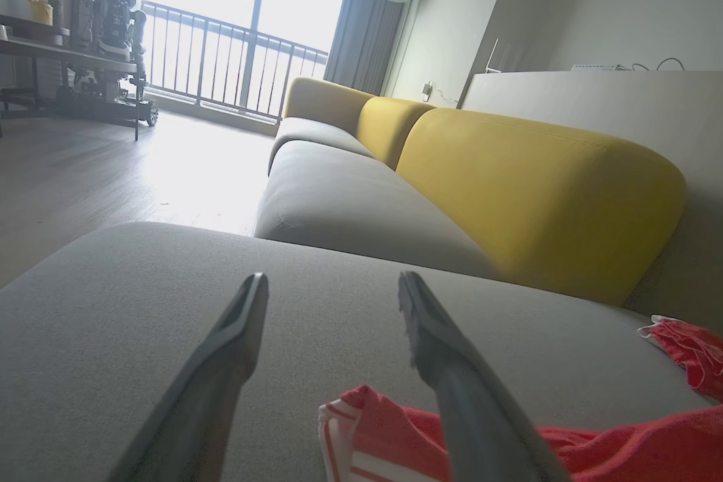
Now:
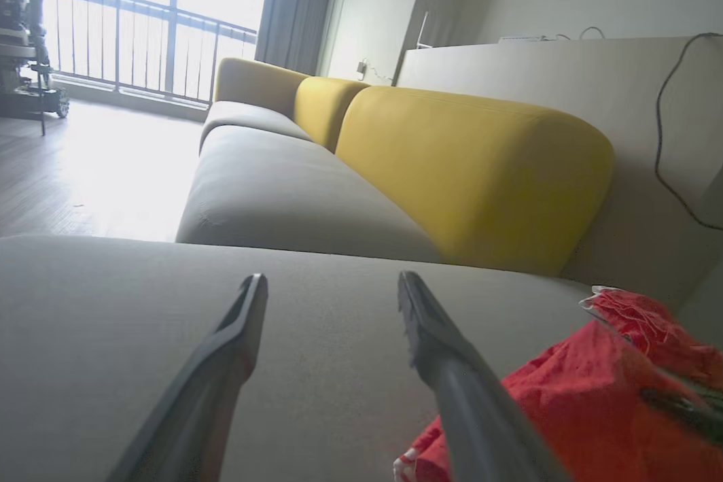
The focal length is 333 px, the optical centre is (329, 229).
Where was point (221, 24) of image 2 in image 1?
[296, 46]
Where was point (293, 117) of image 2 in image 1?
[356, 134]
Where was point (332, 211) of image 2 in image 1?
[394, 224]
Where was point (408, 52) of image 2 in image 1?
[476, 75]
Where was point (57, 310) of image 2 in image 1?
[186, 276]
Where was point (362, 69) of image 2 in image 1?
[428, 91]
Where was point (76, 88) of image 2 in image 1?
[164, 100]
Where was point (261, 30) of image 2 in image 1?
[332, 52]
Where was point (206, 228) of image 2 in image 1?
[283, 230]
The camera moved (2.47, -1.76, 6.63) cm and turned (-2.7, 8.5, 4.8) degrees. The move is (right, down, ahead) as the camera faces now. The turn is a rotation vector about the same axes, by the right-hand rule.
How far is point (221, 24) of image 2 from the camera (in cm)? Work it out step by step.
In image 1: (296, 46)
Lens distortion: small
Without the rotation = (296, 46) rotated by (2.7, -8.5, -4.8) degrees = (226, 25)
Shift in x = 226 − 221 = 5 px, too small to triangulate
Estimated depth ≈ 302.7 cm
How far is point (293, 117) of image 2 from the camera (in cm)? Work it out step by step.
In image 1: (356, 134)
Lens distortion: small
Without the rotation = (356, 134) rotated by (2.7, -8.5, -4.8) degrees = (298, 117)
Shift in x = 298 − 293 = 5 px, too small to triangulate
Estimated depth ≈ 248.1 cm
